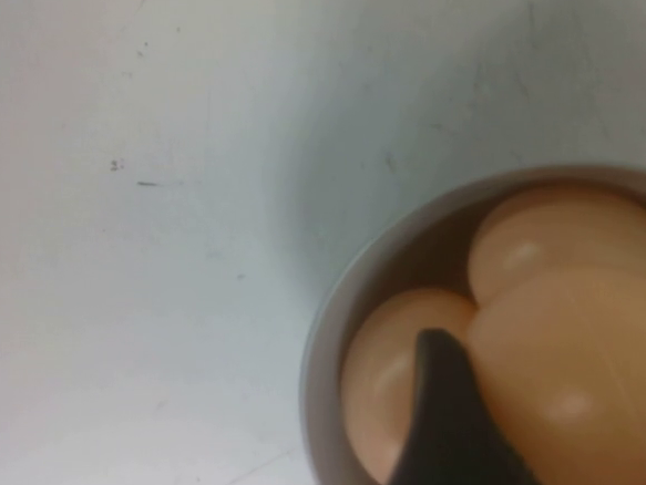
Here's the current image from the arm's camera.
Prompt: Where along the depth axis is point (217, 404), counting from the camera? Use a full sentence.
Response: The z-distance from the camera to point (217, 404) is 22.0 centimeters.

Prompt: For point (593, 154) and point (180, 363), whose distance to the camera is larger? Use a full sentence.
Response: Measured from the camera, the farther of point (593, 154) and point (180, 363) is point (180, 363).

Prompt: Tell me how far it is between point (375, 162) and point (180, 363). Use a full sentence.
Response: A string stretched from point (375, 162) to point (180, 363) would measure 9.3 centimeters.

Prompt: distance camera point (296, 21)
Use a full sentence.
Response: The scene depth at point (296, 21) is 19.4 centimeters.

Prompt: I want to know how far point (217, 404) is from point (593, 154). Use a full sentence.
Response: The straight-line distance between point (217, 404) and point (593, 154) is 13.8 centimeters.

